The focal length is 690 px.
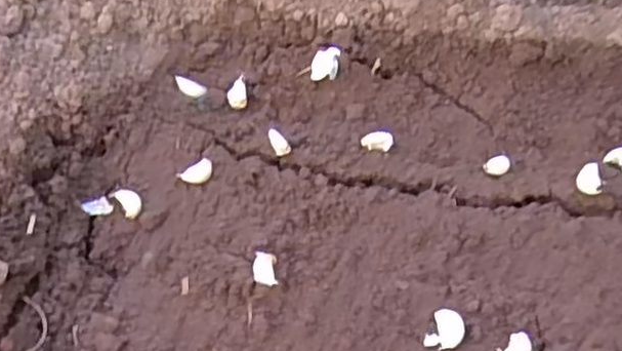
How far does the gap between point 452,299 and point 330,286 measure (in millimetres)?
114

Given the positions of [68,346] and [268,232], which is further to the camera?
[268,232]

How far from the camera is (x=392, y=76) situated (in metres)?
0.831

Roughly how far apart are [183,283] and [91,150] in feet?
0.596

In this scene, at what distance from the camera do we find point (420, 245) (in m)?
0.684

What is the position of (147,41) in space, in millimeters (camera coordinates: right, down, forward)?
(-193, -157, 813)

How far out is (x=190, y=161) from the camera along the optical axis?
71.5 centimetres

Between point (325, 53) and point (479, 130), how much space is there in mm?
201

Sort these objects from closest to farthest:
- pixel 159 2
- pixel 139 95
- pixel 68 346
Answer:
pixel 68 346 → pixel 139 95 → pixel 159 2

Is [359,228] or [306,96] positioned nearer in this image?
[359,228]

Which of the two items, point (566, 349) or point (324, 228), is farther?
point (324, 228)

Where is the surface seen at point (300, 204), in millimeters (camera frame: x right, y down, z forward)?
(-10, 29, 697)

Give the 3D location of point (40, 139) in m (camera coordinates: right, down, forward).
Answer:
(-0.261, -0.035, 0.665)

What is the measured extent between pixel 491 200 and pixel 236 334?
312 mm

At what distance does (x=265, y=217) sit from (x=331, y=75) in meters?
0.216

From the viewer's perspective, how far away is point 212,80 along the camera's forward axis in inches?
31.59

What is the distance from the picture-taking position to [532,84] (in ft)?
2.756

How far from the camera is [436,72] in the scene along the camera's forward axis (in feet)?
2.737

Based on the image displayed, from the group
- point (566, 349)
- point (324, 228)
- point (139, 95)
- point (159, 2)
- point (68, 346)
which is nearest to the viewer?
point (68, 346)

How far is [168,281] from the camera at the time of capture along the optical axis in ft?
2.041

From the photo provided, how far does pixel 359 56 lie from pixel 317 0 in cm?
9.4

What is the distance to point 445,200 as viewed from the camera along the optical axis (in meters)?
0.726

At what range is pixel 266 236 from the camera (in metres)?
0.666
